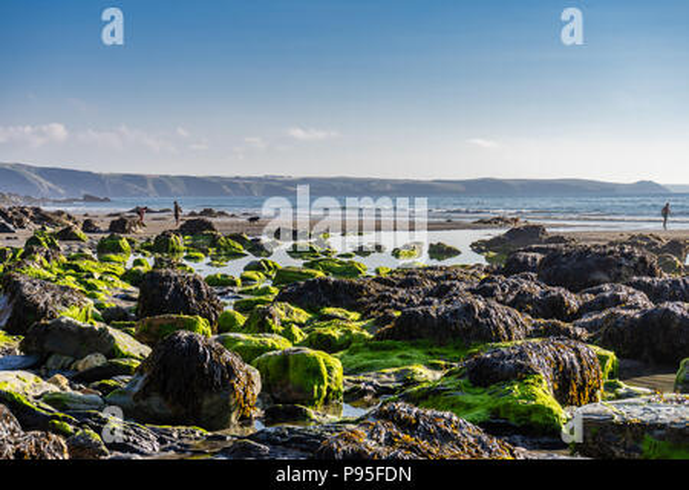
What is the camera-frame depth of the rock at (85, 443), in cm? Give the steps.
Opposite edges: (68, 450), (109, 451)
Actual size across the line of sight ≈ 30.6 cm
Size in the image = sqrt((109 - 68)^2 + (451 - 450)^2) = 41 px
Focal length ≈ 650 px
Depth = focal length * actual size / size in the image = 650 * 30.6 / 41 = 485.1 cm
